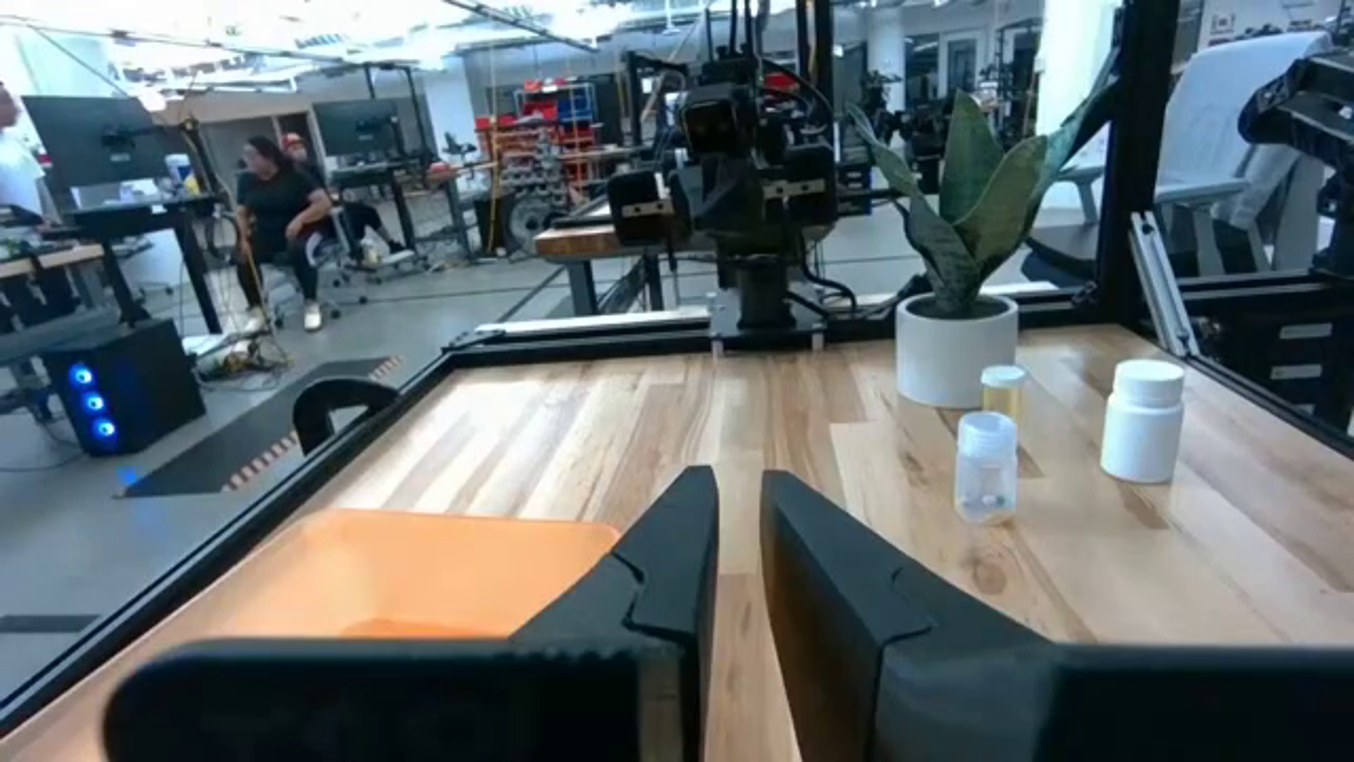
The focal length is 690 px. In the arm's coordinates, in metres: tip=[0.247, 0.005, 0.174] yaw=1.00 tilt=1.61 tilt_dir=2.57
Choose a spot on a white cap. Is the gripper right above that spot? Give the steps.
White cap: at (1149, 379)
Where the gripper would land: below the image
Offset right in the image ≈ 0.260 m
Offset up in the image ≈ 0.294 m
Image right, in the arm's axes = (cos(yaw), sin(yaw)) = (cos(1.00), sin(1.00)) = (0.540, 0.841)
Image up, in the arm's axes = (-sin(yaw), cos(yaw)) = (-0.841, 0.540)
Move = offset right · image right + offset up · image up = 0.260 · (0.540, 0.841) + 0.294 · (-0.841, 0.540) = (-0.107, 0.377) m
Goal = tip + move = (0.247, 0.005) + (-0.107, 0.377) = (0.140, 0.382) m
Length of the move = √((-0.107)² + 0.377²) = 0.392 m
Lined up (within 0.02 m)? 0.392 ≥ 0.02, so no
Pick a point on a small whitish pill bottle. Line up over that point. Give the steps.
Small whitish pill bottle: at (984, 462)
Where the gripper would land: below the image
Offset right in the image ≈ 0.154 m
Offset up in the image ≈ 0.275 m
Image right, in the arm's axes = (cos(yaw), sin(yaw)) = (cos(1.00), sin(1.00)) = (0.540, 0.841)
Image up, in the arm's axes = (-sin(yaw), cos(yaw)) = (-0.841, 0.540)
Move = offset right · image right + offset up · image up = 0.154 · (0.540, 0.841) + 0.275 · (-0.841, 0.540) = (-0.148, 0.278) m
Goal = tip + move = (0.247, 0.005) + (-0.148, 0.278) = (0.099, 0.283) m
Length of the move = √((-0.148)² + 0.278²) = 0.315 m
Lined up to begin with (within 0.02 m)? 0.315 ≥ 0.02, so no
